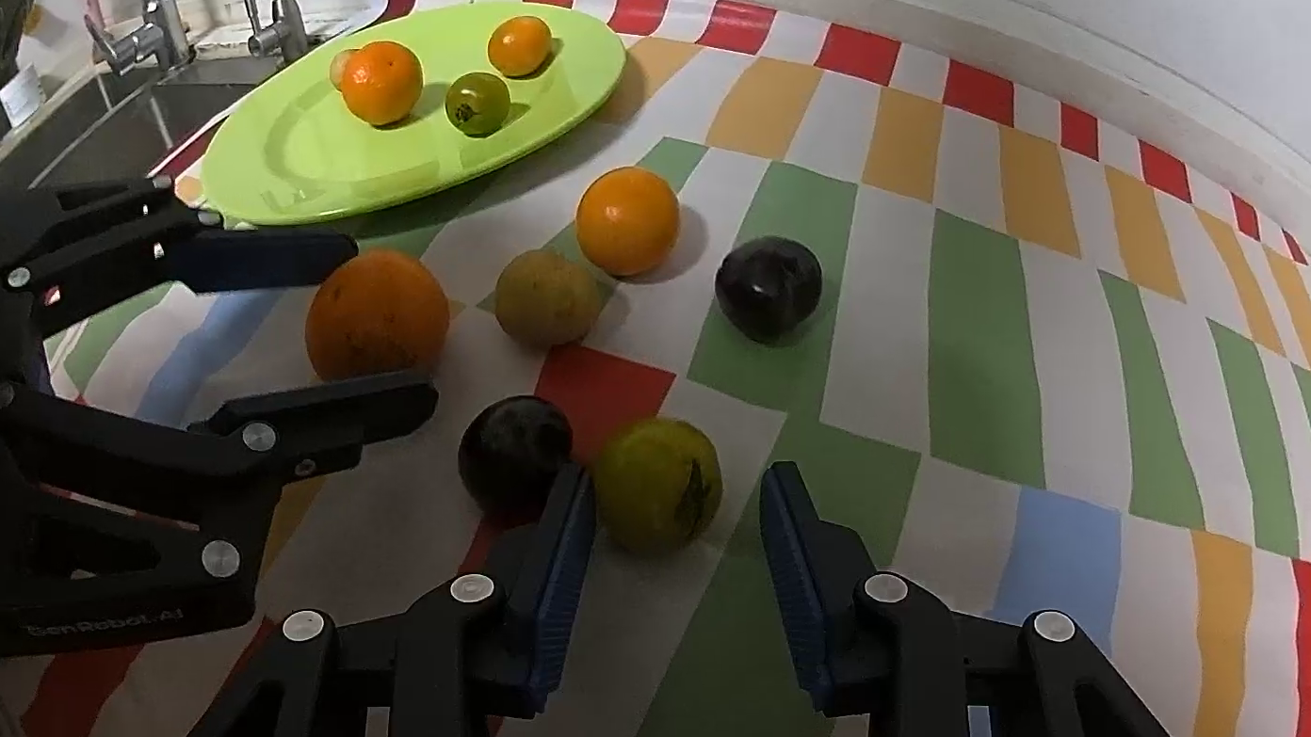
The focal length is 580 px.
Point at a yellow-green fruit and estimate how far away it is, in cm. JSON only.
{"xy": [655, 472], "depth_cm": 10.9}
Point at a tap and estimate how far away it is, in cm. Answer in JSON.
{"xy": [283, 39], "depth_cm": 33.7}
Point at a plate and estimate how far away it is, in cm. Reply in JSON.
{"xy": [289, 158], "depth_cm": 22.2}
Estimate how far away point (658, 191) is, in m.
0.169
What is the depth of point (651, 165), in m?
0.222
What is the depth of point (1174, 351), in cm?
16.6
